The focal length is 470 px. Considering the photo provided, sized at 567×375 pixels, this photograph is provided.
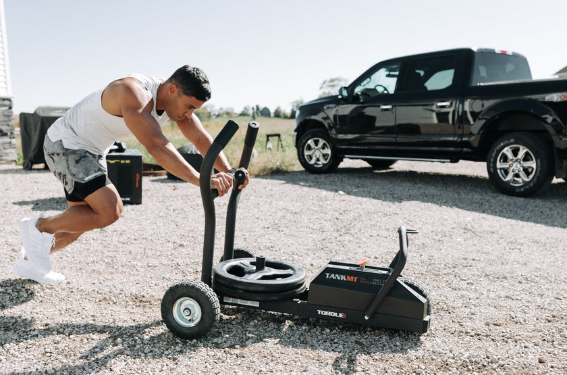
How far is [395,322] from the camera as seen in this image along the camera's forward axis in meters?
2.80

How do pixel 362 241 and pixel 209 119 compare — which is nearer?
pixel 362 241

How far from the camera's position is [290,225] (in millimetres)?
5945

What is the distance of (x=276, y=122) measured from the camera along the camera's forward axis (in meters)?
33.0

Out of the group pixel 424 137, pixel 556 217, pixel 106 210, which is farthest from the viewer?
pixel 424 137

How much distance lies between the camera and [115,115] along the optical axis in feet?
10.3

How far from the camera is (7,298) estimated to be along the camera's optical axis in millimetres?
3441

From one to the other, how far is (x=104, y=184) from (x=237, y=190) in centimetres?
95

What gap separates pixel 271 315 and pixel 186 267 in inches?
50.7

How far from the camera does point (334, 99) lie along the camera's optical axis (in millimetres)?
9617

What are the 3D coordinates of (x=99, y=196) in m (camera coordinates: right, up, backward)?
(-1.27, -0.07, -3.23)

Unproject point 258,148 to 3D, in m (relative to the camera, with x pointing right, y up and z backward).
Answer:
(-0.72, 1.12, -13.70)

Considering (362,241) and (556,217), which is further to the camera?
(556,217)

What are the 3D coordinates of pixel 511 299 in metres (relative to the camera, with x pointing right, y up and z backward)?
(1.74, -0.86, -3.58)

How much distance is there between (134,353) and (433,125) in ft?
21.9

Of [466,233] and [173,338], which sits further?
[466,233]

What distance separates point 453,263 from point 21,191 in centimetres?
735

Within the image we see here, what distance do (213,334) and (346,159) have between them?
10105mm

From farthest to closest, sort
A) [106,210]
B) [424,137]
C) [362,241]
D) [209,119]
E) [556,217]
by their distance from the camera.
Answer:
[209,119] > [424,137] > [556,217] > [362,241] > [106,210]

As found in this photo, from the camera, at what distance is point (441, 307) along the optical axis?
343 cm

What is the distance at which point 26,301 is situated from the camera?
11.1ft

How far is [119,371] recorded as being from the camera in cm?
247

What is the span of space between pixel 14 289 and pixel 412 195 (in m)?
5.91
